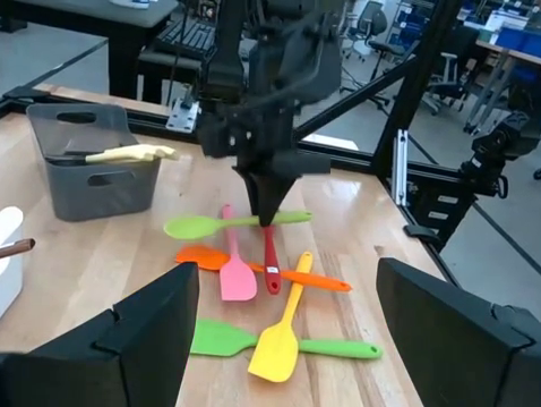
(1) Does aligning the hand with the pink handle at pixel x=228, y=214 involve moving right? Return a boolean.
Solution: false
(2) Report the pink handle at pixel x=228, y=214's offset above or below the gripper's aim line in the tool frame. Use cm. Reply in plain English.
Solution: The TCP, moving up or down in the gripper frame to center on the pink handle at pixel x=228, y=214, needs to go 12.9 centimeters down.
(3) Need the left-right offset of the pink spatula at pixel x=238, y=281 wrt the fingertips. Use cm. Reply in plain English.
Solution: The sideways correction needed to align the end effector with the pink spatula at pixel x=238, y=281 is 2.6 centimeters left.
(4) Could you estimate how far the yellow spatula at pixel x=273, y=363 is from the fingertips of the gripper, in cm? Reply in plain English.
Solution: Measured from the fingertips, the yellow spatula at pixel x=273, y=363 is 24.5 centimeters away.
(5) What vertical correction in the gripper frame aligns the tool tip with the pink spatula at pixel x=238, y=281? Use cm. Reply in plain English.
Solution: In the end effector's frame, the vertical correction needed to align with the pink spatula at pixel x=238, y=281 is 15.3 centimeters down.
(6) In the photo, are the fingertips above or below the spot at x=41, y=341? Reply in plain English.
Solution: In the photo, the fingertips are above the spot at x=41, y=341.
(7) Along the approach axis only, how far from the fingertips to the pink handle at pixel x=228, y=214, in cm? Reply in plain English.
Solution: Along the tool axis, the pink handle at pixel x=228, y=214 sits beyond the tool tip by 38.5 centimeters.
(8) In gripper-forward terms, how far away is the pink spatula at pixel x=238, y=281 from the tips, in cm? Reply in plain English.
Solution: Projected onto the approach axis, the distance from the fingertips to the pink spatula at pixel x=238, y=281 comes to 24.6 centimeters.
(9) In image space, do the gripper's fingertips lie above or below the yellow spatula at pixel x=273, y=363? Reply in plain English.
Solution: The gripper's fingertips appear above the yellow spatula at pixel x=273, y=363 in the image.
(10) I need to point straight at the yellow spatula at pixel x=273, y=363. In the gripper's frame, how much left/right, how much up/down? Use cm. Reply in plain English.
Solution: The sideways and vertical offset from the gripper's axis to the yellow spatula at pixel x=273, y=363 is 0.8 centimeters right and 18.4 centimeters down.
